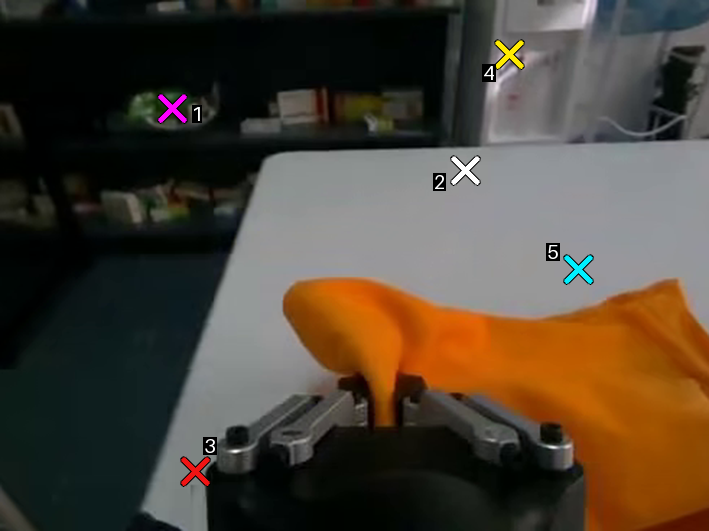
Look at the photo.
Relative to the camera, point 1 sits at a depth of 1.578 metres.
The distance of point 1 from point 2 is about 1.334 metres.
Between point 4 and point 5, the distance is 1.228 metres.
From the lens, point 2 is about 0.543 metres away.
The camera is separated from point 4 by 1.401 metres.
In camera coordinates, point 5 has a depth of 0.383 metres.
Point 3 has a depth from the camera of 0.246 metres.
